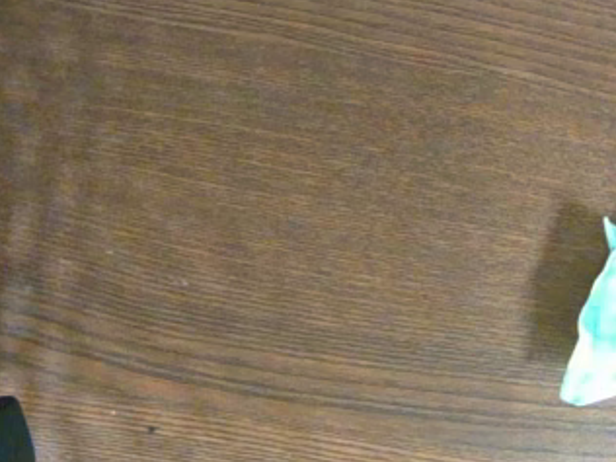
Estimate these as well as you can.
[INFO] distance camera to point column 102, row 361 (cm): 29.2
[INFO] point column 4, row 41 camera distance (cm): 30.6
[INFO] point column 308, row 28 camera range (cm): 30.5
